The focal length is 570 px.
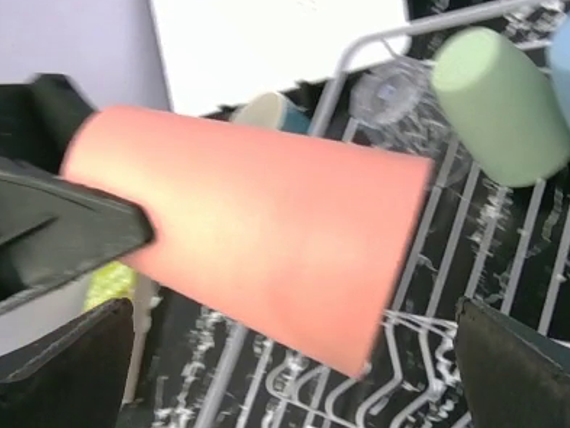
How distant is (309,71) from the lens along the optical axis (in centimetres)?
66.7

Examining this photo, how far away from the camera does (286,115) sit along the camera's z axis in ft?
1.798

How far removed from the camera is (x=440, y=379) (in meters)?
0.425

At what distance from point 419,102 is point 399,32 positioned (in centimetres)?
7.2

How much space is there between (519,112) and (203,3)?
51.8 cm

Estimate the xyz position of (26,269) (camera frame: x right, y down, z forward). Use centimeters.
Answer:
(-9.8, 2.1, 21.6)

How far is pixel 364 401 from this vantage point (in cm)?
46.2

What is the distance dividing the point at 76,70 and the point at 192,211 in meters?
0.690

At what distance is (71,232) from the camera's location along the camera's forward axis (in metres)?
0.206

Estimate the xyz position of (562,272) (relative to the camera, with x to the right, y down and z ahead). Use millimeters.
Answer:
(199, 42, 400)

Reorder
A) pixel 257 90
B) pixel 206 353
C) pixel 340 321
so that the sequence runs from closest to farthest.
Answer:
pixel 340 321 < pixel 206 353 < pixel 257 90

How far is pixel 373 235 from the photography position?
0.180 meters

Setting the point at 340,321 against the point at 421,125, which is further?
the point at 421,125

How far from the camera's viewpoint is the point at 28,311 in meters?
0.785

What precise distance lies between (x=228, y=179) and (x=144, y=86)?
2.380 ft

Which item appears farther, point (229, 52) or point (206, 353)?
point (229, 52)

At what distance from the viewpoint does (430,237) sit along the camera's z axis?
49.2 centimetres

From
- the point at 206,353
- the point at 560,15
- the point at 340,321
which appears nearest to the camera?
the point at 340,321

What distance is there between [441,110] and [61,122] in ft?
0.840

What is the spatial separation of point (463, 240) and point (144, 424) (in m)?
0.417

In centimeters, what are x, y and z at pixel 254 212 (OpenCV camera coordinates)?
(-1.0, 0.0, 19.2)

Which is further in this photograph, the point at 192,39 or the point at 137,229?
the point at 192,39

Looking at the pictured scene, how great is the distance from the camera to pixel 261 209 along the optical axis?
19.1 cm
